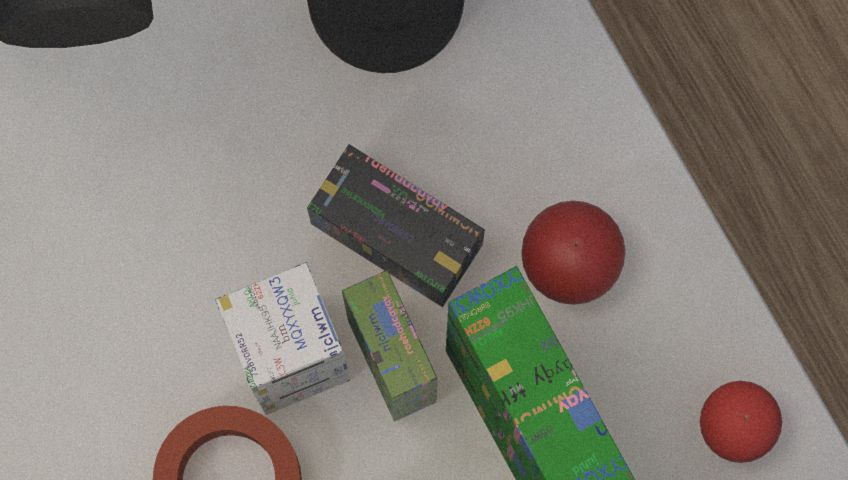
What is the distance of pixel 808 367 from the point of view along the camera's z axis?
9.586 ft

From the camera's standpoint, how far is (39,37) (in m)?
1.697

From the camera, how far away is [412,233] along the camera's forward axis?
2.137 m

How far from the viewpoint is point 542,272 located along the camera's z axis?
214.8 centimetres

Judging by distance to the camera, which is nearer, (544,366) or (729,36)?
(544,366)

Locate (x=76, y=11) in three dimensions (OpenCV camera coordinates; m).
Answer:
(-0.208, -0.137, 1.647)

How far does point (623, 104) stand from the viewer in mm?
2233

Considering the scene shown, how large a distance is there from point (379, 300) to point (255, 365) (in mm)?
105

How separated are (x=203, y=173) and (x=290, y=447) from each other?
0.795ft

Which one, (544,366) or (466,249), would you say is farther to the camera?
(466,249)

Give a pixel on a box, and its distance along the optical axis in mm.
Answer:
(284,338), 2007 mm

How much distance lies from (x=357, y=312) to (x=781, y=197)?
1023 mm

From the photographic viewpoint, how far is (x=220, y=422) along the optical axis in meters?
2.143

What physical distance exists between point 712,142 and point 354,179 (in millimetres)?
897

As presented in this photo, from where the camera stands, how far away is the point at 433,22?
86.94 inches

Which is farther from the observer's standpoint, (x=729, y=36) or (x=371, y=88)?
(x=729, y=36)

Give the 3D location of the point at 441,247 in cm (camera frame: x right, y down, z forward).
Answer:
(1.4, 0.6, 213.5)

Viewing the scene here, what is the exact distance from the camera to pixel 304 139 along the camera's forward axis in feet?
7.311
